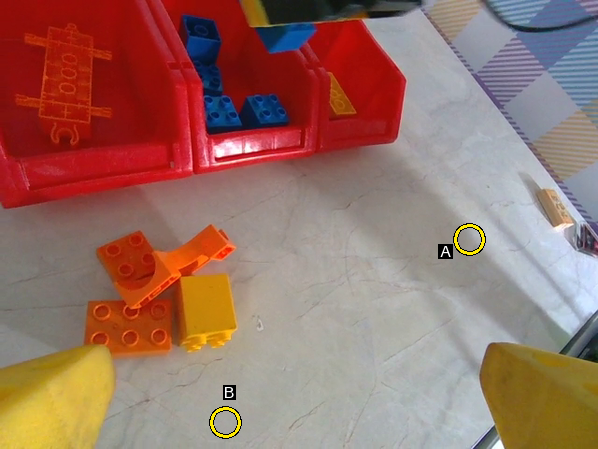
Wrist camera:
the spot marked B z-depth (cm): 23.3
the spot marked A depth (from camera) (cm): 43.3
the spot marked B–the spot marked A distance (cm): 34.0
